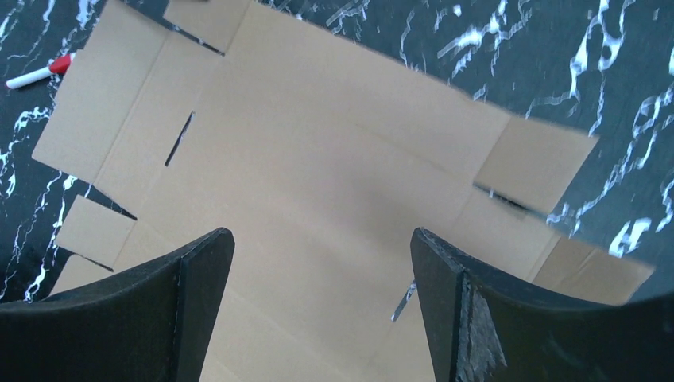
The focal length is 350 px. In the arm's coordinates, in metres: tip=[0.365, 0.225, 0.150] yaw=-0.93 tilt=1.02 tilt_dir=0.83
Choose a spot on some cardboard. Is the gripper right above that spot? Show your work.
Cardboard: at (335, 150)
Where the gripper would land: (374, 235)
Offset right in the picture ≈ -0.031 m
Offset up in the picture ≈ 0.071 m
Picture right, in the arm's axes = (cos(yaw), sin(yaw)) = (cos(-0.93), sin(-0.93)) = (0.598, -0.802)
Picture up, in the arm's axes = (-sin(yaw), cos(yaw)) = (0.802, 0.598)
Move = offset right × picture right + offset up × picture up = -0.031 × (0.598, -0.802) + 0.071 × (0.802, 0.598) = (0.038, 0.067) m
Target = tip + move = (0.365, 0.225) + (0.038, 0.067) = (0.403, 0.292) m
Length of the move = √(0.038² + 0.067²) = 0.077 m
Lined up (within 0.02 m)? 0.077 ≥ 0.02, so no
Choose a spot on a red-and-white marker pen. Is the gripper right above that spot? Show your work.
Red-and-white marker pen: at (60, 65)
Where the gripper would land: (374, 235)
Offset right in the picture ≈ -0.342 m
Offset up in the picture ≈ 0.186 m
Picture right, in the arm's axes = (cos(yaw), sin(yaw)) = (cos(-0.93), sin(-0.93)) = (0.598, -0.802)
Picture up, in the arm's axes = (-sin(yaw), cos(yaw)) = (0.802, 0.598)
Move = offset right × picture right + offset up × picture up = -0.342 × (0.598, -0.802) + 0.186 × (0.802, 0.598) = (-0.055, 0.386) m
Target = tip + move = (0.365, 0.225) + (-0.055, 0.386) = (0.310, 0.611) m
Length of the move = √((-0.055)² + 0.386²) = 0.390 m
Lined up (within 0.02 m)? 0.390 ≥ 0.02, so no
